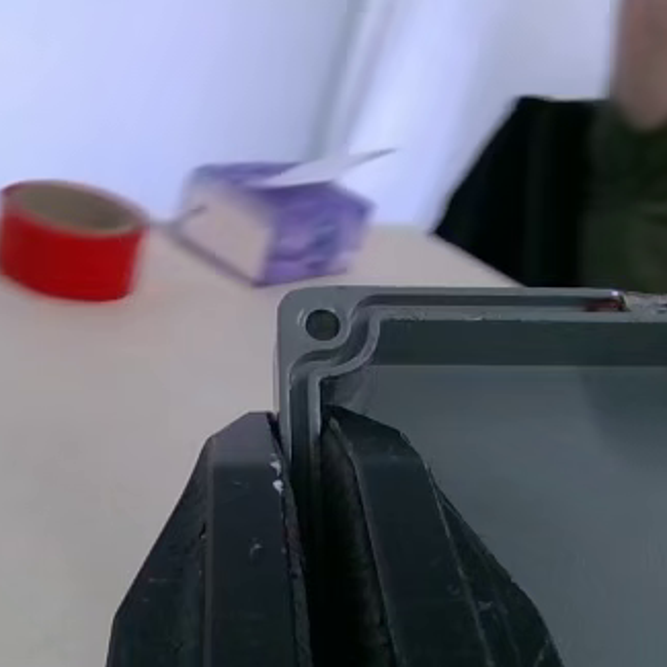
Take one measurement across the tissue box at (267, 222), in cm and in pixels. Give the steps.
Actual span: about 16.3 cm
Opposite edges: (173, 228), (367, 217)
Span in pixels = sqrt((367 - 173)^2 + (228 - 217)^2) = 194 px
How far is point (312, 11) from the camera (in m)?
0.81
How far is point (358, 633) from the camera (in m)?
0.06
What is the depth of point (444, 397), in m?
0.11
